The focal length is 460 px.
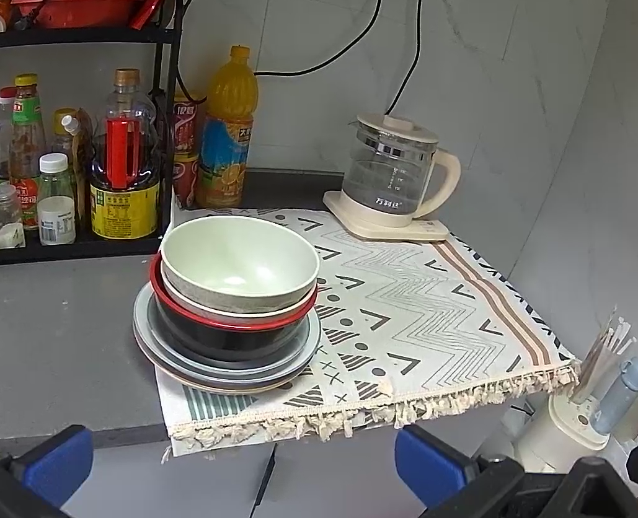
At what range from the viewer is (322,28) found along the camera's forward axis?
74.7cm

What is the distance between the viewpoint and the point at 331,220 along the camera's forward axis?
2.695ft

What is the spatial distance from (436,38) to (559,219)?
0.690 metres

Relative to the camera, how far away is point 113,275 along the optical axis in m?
0.556

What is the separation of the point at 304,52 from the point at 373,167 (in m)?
0.238

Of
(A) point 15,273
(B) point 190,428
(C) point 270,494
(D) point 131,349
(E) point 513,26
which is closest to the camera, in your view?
(B) point 190,428

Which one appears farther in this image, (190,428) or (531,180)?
(531,180)

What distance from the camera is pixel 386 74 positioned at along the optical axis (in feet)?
2.793

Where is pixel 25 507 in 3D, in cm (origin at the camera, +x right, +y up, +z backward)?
(-5.1, -4.3, -6.0)

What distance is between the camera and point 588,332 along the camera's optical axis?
3.787 feet

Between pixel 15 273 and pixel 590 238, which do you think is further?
pixel 590 238

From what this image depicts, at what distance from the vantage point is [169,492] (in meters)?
0.484

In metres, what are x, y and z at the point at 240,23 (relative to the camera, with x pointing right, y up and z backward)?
(-0.114, 0.392, -0.686)

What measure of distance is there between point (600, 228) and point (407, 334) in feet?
2.881

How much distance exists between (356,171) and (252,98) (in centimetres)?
21.8

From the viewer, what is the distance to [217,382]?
1.299ft

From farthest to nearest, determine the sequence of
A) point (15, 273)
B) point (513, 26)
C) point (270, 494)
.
1. point (513, 26)
2. point (270, 494)
3. point (15, 273)

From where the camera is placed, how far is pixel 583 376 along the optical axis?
37.11 inches

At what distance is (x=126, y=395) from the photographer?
1.322ft

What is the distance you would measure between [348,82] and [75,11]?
515 millimetres

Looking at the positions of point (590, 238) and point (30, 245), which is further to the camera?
point (590, 238)

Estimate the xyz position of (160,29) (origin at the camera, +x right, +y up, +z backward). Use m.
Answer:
(-0.178, 0.285, -0.488)

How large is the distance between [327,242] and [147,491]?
18.21 inches
